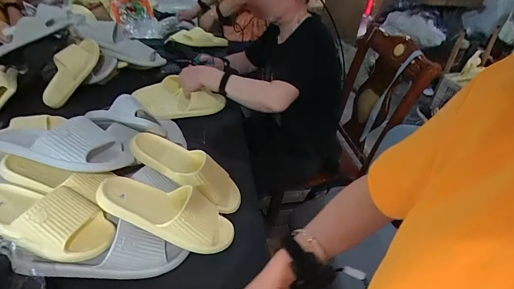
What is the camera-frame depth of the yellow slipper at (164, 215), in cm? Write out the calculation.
Edges: (101, 182), (231, 244)
True size across the view ~ 27.1 cm
Apparent size = sqrt((231 - 101)**2 + (244 - 182)**2) = 144 px
Focal length ~ 310 px
Distance from the camera = focal length * true size / apparent size = 310 * 27.1 / 144 = 58.3 cm
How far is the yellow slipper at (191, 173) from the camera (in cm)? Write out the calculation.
Edges: (135, 135), (240, 201)
True size across the view ~ 27.7 cm
Apparent size = sqrt((240 - 135)**2 + (201 - 135)**2) = 124 px
Distance from the camera = focal length * true size / apparent size = 310 * 27.7 / 124 = 69.2 cm
